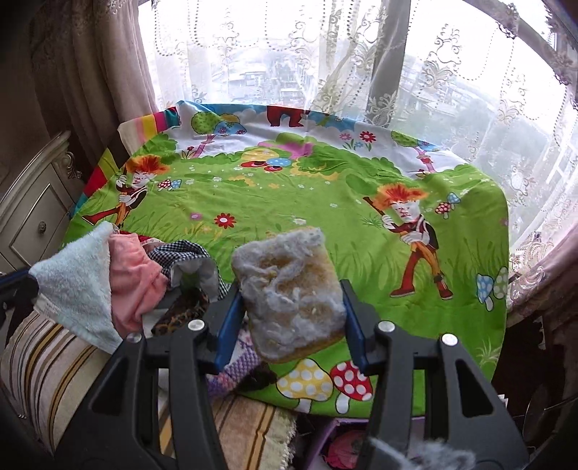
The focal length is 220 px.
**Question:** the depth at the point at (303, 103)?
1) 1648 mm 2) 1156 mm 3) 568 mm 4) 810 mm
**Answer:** 3) 568 mm

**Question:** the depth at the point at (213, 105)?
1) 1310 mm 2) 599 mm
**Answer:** 2) 599 mm

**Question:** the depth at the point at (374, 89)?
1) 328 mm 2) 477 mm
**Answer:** 2) 477 mm

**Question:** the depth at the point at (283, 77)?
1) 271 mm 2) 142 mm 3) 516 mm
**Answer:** 3) 516 mm

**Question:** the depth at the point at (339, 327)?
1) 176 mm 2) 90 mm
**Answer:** 2) 90 mm

